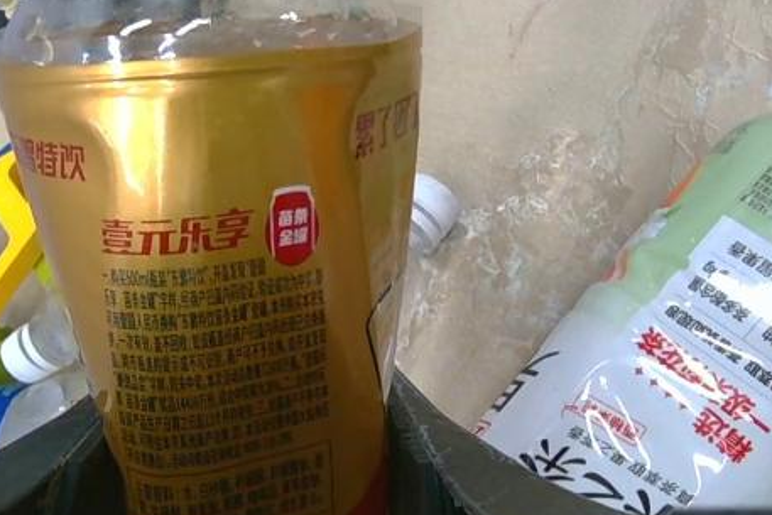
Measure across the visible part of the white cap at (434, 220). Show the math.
Actual span ≈ 3.2 cm
Endpoints: (432, 253), (438, 180)
Apparent span = sqrt((438 - 432)^2 + (253 - 180)^2) = 73 px
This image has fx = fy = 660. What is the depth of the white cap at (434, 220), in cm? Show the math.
Depth = focal length * actual span / apparent span = 660 * 3.2 / 73 = 28.9 cm
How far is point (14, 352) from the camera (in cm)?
34.4
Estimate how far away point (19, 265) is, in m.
0.352
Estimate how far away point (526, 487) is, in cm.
7.7
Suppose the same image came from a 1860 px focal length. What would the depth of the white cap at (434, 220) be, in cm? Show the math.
Depth = focal length * actual span / apparent span = 1860 * 3.2 / 73 = 81.5 cm
